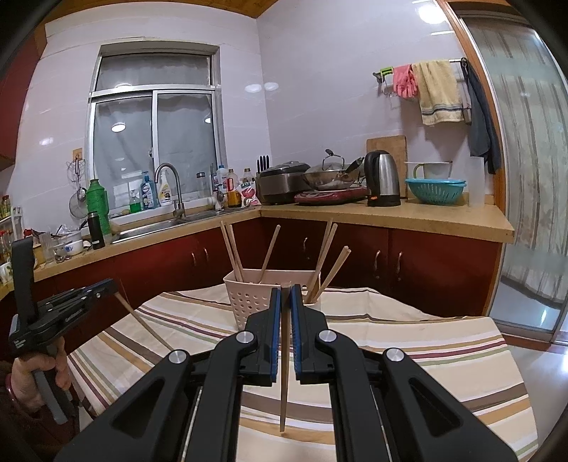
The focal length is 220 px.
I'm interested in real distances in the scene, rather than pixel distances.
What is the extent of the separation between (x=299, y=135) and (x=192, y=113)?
0.943 metres

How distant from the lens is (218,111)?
60.56 inches

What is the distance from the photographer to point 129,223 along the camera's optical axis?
1.162 m

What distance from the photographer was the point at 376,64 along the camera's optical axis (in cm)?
90.7

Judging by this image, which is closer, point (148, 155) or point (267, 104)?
point (148, 155)

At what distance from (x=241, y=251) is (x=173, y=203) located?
70.2 centimetres

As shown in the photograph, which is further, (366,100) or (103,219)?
(366,100)

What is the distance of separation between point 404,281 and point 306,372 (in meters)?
0.701

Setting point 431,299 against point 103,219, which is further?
point 103,219

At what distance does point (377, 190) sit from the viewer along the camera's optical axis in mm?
792

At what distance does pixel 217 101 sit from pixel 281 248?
140.8 cm

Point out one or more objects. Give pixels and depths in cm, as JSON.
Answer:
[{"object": "wok", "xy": [330, 178], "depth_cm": 102.3}, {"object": "kitchen counter", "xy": [390, 216], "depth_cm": 62.3}, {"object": "kettle", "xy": [382, 178], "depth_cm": 77.1}]

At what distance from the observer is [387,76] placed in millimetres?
867

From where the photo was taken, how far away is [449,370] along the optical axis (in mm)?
245

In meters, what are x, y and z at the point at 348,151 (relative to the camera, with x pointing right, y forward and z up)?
(0.408, 1.281, 0.568)

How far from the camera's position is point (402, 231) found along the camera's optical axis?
24.04 inches

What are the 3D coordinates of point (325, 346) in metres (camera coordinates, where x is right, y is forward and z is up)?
(0.015, 0.072, -0.039)

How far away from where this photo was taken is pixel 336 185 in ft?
3.388
